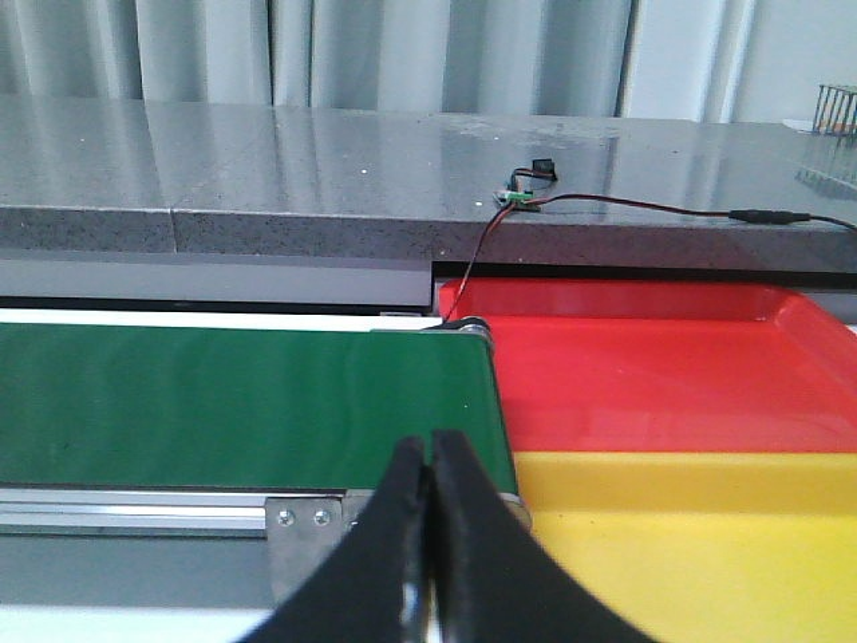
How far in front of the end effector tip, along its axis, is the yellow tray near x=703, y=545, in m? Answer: around 0.190 m
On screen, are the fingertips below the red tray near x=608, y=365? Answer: yes
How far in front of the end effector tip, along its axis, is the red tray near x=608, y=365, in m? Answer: around 0.383 m
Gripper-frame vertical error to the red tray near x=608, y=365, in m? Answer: down 0.159 m
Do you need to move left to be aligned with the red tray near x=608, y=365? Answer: no
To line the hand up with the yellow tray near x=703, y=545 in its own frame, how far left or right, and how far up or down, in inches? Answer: right 5.7 in, then down 6.8 in
